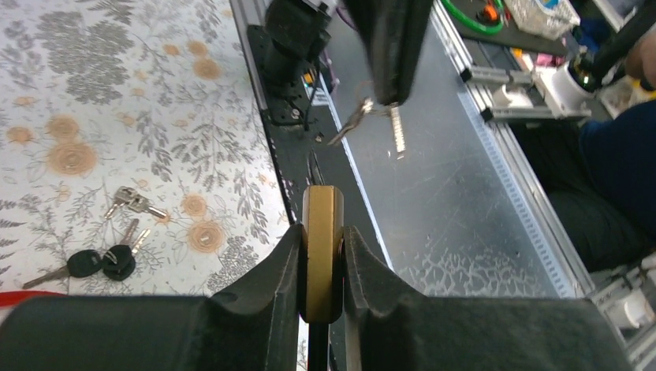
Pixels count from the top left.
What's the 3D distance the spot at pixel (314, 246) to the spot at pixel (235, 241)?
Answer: approx 329 mm
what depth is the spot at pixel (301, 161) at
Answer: Looks like 505 mm.
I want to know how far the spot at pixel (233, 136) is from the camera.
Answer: 478 mm.
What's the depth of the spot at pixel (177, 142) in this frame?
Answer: The depth is 441 mm.
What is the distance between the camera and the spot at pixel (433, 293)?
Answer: Looks like 498 mm.
